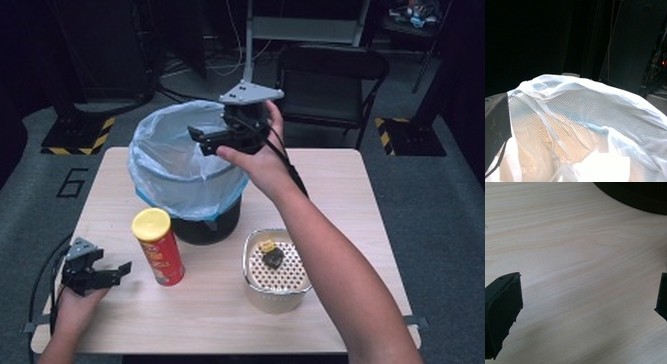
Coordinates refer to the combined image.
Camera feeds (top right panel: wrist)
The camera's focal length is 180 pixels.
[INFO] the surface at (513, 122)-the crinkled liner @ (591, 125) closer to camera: the surface at (513, 122)
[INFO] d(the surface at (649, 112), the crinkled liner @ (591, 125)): 4.2 inches
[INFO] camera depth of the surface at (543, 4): 46.7 inches
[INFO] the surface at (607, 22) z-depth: 61.1 inches
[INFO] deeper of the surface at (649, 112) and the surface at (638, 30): the surface at (638, 30)
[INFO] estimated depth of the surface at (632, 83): 69.9 inches
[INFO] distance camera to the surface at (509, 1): 41.1 inches
